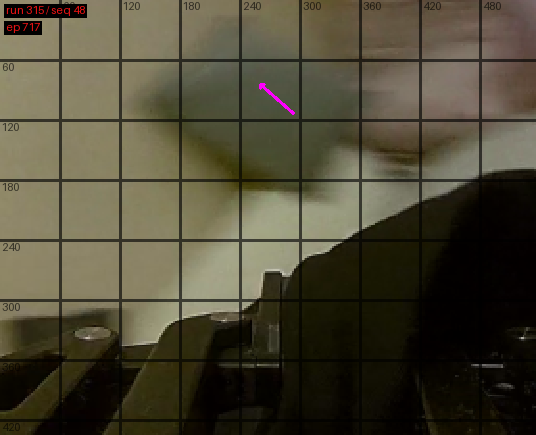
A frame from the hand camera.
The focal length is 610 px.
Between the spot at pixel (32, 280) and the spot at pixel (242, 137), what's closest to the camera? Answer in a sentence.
Between the spot at pixel (242, 137) and the spot at pixel (32, 280), the nearer to the camera turns out to be the spot at pixel (32, 280).
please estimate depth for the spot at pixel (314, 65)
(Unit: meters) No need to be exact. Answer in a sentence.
The camera's distance to the spot at pixel (314, 65) comes out to 1.5 m.
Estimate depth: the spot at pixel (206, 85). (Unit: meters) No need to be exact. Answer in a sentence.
The camera is separated from the spot at pixel (206, 85) by 1.4 m.
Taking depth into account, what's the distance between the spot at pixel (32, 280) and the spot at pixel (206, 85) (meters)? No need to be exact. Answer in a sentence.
A straight line from the spot at pixel (32, 280) to the spot at pixel (206, 85) would be 0.6 m long.
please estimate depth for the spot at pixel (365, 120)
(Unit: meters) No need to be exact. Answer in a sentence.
The spot at pixel (365, 120) appears at a camera distance of 1.4 m.
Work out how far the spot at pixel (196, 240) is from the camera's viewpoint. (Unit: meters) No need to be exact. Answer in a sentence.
The camera's distance to the spot at pixel (196, 240) comes out to 1.3 m.
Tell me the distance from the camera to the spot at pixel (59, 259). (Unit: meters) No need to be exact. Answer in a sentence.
Along the camera's viewing axis, the spot at pixel (59, 259) is 1.1 m out.
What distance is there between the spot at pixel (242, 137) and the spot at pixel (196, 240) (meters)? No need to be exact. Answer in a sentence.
The segment joining the spot at pixel (242, 137) and the spot at pixel (196, 240) has a length of 0.2 m.
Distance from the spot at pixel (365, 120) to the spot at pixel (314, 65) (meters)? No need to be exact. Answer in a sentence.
The actual distance between the spot at pixel (314, 65) and the spot at pixel (365, 120) is close to 0.2 m.
